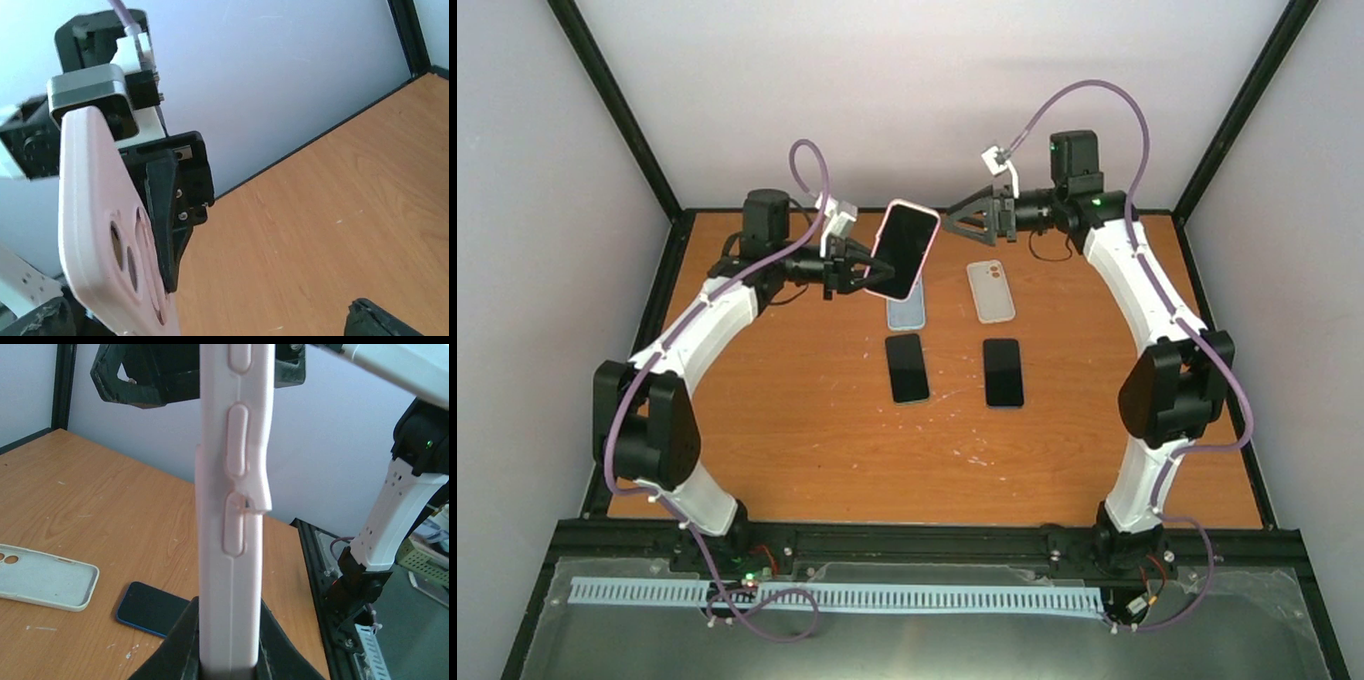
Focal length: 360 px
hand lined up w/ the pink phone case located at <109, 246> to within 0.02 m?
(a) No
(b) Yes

(a) No

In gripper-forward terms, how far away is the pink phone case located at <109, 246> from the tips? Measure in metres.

0.015 m.

